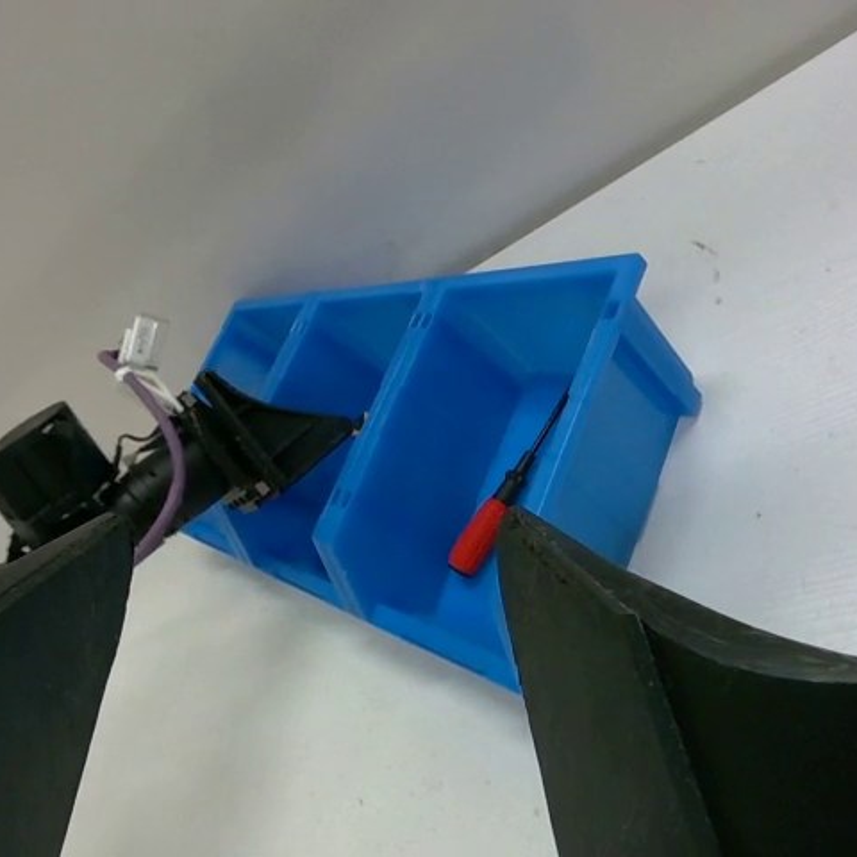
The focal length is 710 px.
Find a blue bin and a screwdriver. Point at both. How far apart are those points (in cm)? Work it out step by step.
Blue bin: at (459, 365), depth ≈ 49.0 cm
Screwdriver: at (470, 552), depth ≈ 46.9 cm
Offset across the image ≈ 12.7 cm
Depth offset = 49.0 - 46.9 = 2.1 cm
Straight-line distance = √(offset across the image² + depth offset²) = √(12.7² + 2.1²) = 12.9 cm
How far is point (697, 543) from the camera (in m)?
0.389
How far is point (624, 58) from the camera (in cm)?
50.6
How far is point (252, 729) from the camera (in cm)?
58.0
